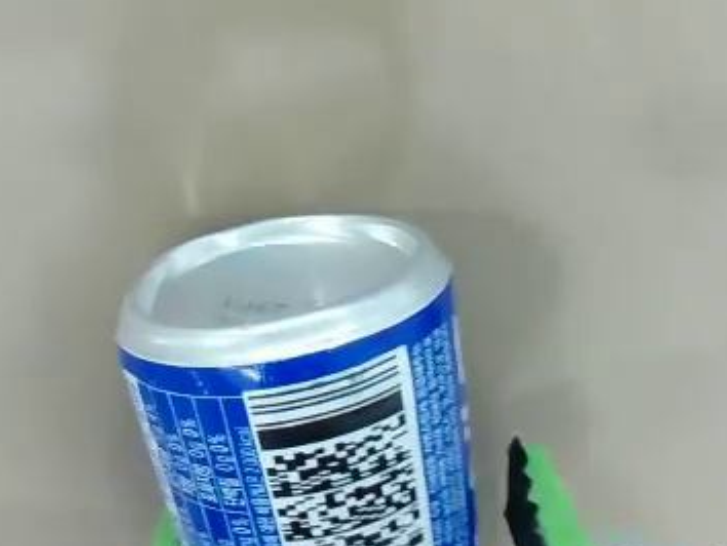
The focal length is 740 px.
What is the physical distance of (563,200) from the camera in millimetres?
153

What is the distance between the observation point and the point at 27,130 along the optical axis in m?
0.123

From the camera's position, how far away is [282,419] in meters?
0.092

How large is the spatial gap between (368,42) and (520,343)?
7.2 cm

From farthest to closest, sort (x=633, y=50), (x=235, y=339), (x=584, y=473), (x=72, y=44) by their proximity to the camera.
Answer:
(x=584, y=473) → (x=633, y=50) → (x=72, y=44) → (x=235, y=339)

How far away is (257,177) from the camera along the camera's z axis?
0.136 metres

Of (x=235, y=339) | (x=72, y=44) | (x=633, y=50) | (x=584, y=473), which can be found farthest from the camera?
(x=584, y=473)

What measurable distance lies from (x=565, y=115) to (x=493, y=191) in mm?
22

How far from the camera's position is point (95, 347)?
5.42 inches

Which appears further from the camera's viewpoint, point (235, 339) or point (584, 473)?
point (584, 473)

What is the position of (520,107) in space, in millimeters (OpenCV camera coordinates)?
(32, -33, 145)

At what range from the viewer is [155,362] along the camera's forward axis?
9.3 centimetres

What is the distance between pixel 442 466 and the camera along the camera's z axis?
0.341ft

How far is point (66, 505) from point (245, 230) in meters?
0.077

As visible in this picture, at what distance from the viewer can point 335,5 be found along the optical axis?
0.130 meters

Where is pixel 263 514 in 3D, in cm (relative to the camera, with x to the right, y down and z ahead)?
(-1.3, 3.3, 9.6)

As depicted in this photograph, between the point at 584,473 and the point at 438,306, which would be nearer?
the point at 438,306

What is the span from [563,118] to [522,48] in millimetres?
17

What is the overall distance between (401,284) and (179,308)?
0.031 meters

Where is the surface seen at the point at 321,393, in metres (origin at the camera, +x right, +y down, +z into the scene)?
(-0.005, 0.015, 0.091)

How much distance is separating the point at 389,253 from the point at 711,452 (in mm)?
129

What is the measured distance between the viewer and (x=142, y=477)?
148 mm

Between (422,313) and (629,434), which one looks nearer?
(422,313)
